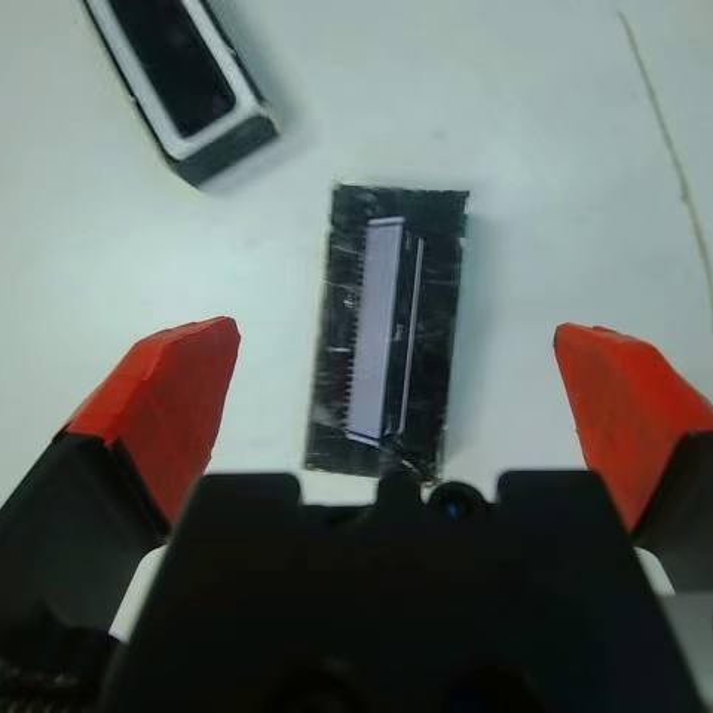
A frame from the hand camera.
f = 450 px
Based on the photo, the length of the lid at pixel column 389, row 334 is estimated at 11.4 cm.
The lid at pixel column 389, row 334 measures 5.5 cm across.
